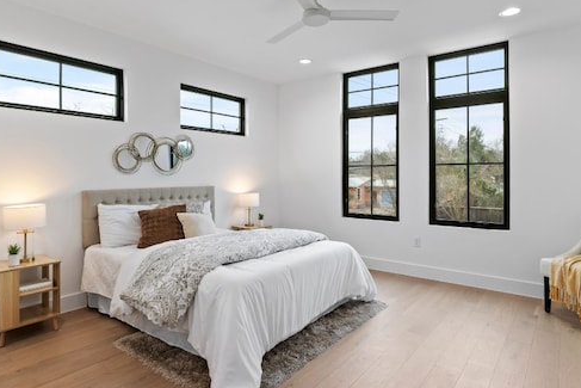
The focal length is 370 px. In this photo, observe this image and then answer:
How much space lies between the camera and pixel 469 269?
4.25 m

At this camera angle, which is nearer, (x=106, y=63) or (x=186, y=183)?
(x=106, y=63)

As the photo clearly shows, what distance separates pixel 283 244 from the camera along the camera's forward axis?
3.14 m

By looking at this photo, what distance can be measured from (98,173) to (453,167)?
3.94m

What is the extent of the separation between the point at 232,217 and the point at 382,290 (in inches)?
88.3

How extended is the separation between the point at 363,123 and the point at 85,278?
380 cm

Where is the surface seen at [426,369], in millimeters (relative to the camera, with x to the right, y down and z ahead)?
(903, 1162, 2464)

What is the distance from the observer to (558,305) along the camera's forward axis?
358 centimetres

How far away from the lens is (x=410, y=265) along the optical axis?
466 centimetres

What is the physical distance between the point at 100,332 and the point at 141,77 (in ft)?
8.58

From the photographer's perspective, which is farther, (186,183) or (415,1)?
(186,183)

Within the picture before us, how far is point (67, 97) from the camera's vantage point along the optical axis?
140 inches

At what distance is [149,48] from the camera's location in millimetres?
4104

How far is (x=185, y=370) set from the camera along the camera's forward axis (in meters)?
2.45

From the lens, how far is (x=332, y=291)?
3202 millimetres

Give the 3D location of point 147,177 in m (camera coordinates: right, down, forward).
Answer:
(-1.60, -0.19, 4.13)

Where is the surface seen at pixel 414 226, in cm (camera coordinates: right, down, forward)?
(156, 40, 463)

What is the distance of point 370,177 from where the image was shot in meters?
5.06

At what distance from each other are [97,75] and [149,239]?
1803 millimetres

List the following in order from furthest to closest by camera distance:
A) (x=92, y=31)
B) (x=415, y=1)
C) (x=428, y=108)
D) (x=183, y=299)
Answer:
(x=428, y=108)
(x=92, y=31)
(x=415, y=1)
(x=183, y=299)

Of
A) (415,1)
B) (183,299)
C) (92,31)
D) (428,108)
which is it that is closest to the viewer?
(183,299)

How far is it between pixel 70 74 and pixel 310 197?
11.1 ft

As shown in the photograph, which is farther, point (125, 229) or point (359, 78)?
point (359, 78)
